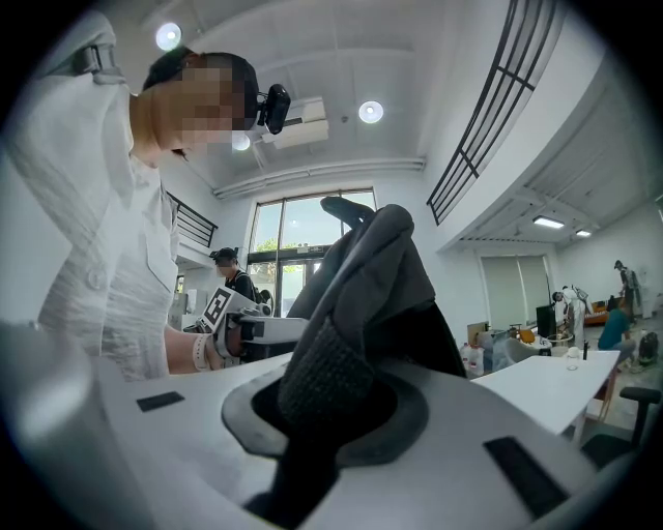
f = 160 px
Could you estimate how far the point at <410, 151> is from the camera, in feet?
11 ft.

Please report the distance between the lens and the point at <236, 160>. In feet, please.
12 ft.

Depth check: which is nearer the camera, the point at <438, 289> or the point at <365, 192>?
The point at <438, 289>.

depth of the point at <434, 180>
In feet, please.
10 ft.

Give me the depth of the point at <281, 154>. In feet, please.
13 ft.

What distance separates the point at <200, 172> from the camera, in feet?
10 ft.

